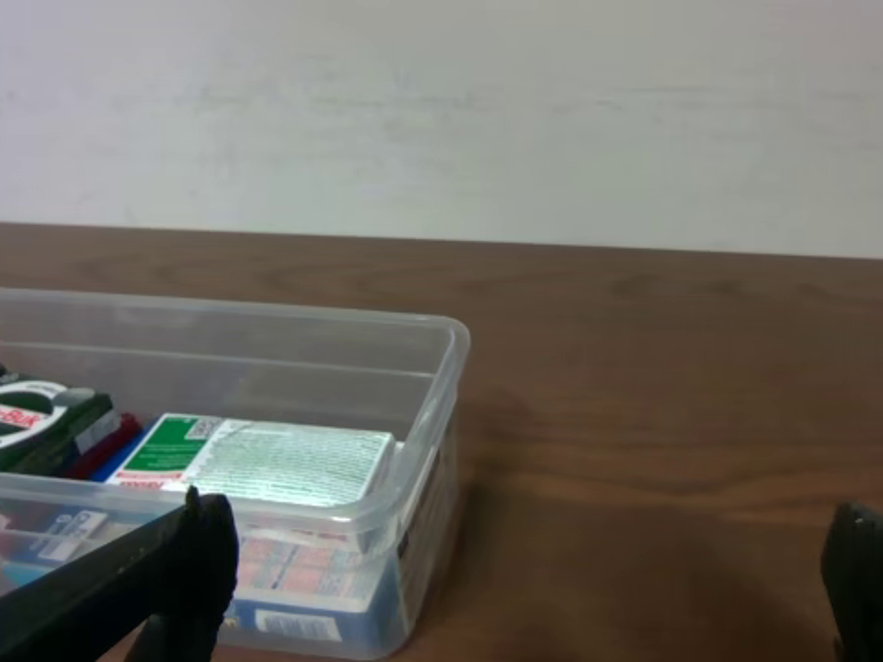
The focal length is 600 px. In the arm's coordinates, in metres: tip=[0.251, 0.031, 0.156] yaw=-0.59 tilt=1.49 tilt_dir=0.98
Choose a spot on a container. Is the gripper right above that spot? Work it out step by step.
Container: pixel (427, 423)
Spot straight below the gripper: below the image
Gap right in the image ~ -0.041 m
Gap up in the image ~ 0.112 m
Image right, in the arm's axes = (cos(yaw), sin(yaw)) = (cos(-0.59), sin(-0.59)) = (0.831, -0.556)
Image up, in the arm's axes = (-sin(yaw), cos(yaw)) = (0.556, 0.831)
Move = gap right * image right + gap up * image up = -0.041 * (0.831, -0.556) + 0.112 * (0.556, 0.831) = (0.028, 0.116) m
Target = tip + move = (0.251, 0.031) + (0.028, 0.116) = (0.279, 0.147) m
Distance to move = sqrt(0.028**2 + 0.116**2) = 0.119 m
Lined up (within 0.02 m)? 0.119 >= 0.02, so no
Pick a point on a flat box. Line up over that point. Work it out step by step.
Flat box: pixel (260, 458)
Spot straight below the gripper: below the image
Gap right in the image ~ -0.125 m
Gap up in the image ~ 0.136 m
Image right, in the arm's axes = (cos(yaw), sin(yaw)) = (cos(-0.59), sin(-0.59)) = (0.831, -0.556)
Image up, in the arm's axes = (-sin(yaw), cos(yaw)) = (0.556, 0.831)
Move = gap right * image right + gap up * image up = -0.125 * (0.831, -0.556) + 0.136 * (0.556, 0.831) = (-0.028, 0.183) m
Target = tip + move = (0.251, 0.031) + (-0.028, 0.183) = (0.223, 0.214) m
Distance to move = sqrt((-0.028)**2 + 0.183**2) = 0.185 m
Lined up before the move (within 0.02 m)? 0.185 >= 0.02, so no
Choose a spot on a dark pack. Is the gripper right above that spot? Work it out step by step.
Dark pack: pixel (11, 414)
Spot straight below the gripper: below the image
Gap right in the image ~ -0.250 m
Gap up in the image ~ 0.158 m
Image right, in the arm's axes = (cos(yaw), sin(yaw)) = (cos(-0.59), sin(-0.59)) = (0.831, -0.556)
Image up, in the arm's axes = (-sin(yaw), cos(yaw)) = (0.556, 0.831)
Move = gap right * image right + gap up * image up = -0.250 * (0.831, -0.556) + 0.158 * (0.556, 0.831) = (-0.120, 0.270) m
Target = tip + move = (0.251, 0.031) + (-0.120, 0.270) = (0.131, 0.301) m
Distance to move = sqrt((-0.120)**2 + 0.270**2) = 0.295 m
Lined up (within 0.02 m)? 0.295 >= 0.02, so no
